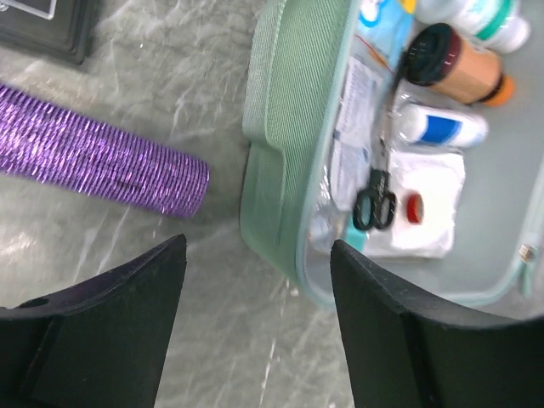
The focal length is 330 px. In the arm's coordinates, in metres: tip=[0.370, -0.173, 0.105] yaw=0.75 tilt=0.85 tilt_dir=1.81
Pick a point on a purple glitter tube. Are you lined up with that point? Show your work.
Purple glitter tube: pixel (52, 144)
Going straight down, the gripper lands at: (199, 212)
Error right in the image ≈ -0.079 m
Error up in the image ≈ 0.043 m
Image right, in the arm's axes = (cos(yaw), sin(yaw)) = (cos(0.75), sin(0.75)) = (0.732, 0.682)
Image up, in the arm's axes = (-sin(yaw), cos(yaw)) = (-0.682, 0.732)
Move = error right × image right + error up × image up = -0.079 × (0.732, 0.682) + 0.043 × (-0.682, 0.732) = (-0.087, -0.022) m
Target = tip + move = (0.370, -0.173) + (-0.087, -0.022) = (0.283, -0.195) m
Distance to move = √((-0.087)² + (-0.022)²) = 0.090 m
Lined up (within 0.02 m)? 0.090 ≥ 0.02, so no
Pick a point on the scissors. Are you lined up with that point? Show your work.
Scissors: pixel (375, 207)
Going straight down, the gripper lands at: (199, 212)
Error right in the image ≈ 0.123 m
Error up in the image ≈ 0.000 m
Image right, in the arm's axes = (cos(yaw), sin(yaw)) = (cos(0.75), sin(0.75)) = (0.732, 0.682)
Image up, in the arm's axes = (-sin(yaw), cos(yaw)) = (-0.682, 0.732)
Move = error right × image right + error up × image up = 0.123 × (0.732, 0.682) + 0.000 × (-0.682, 0.732) = (0.090, 0.084) m
Target = tip + move = (0.370, -0.173) + (0.090, 0.084) = (0.460, -0.089) m
Distance to move = √(0.090² + 0.084²) = 0.123 m
Lined up (within 0.02 m)? 0.123 ≥ 0.02, so no
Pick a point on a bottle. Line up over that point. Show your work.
Bottle: pixel (422, 125)
Going straight down, the gripper lands at: (199, 212)
Error right in the image ≈ 0.162 m
Error up in the image ≈ 0.062 m
Image right, in the arm's axes = (cos(yaw), sin(yaw)) = (cos(0.75), sin(0.75)) = (0.732, 0.682)
Image up, in the arm's axes = (-sin(yaw), cos(yaw)) = (-0.682, 0.732)
Move = error right × image right + error up × image up = 0.162 × (0.732, 0.682) + 0.062 × (-0.682, 0.732) = (0.076, 0.156) m
Target = tip + move = (0.370, -0.173) + (0.076, 0.156) = (0.446, -0.017) m
Distance to move = √(0.076² + 0.156²) = 0.174 m
Lined up before moving (within 0.02 m)? 0.174 ≥ 0.02, so no
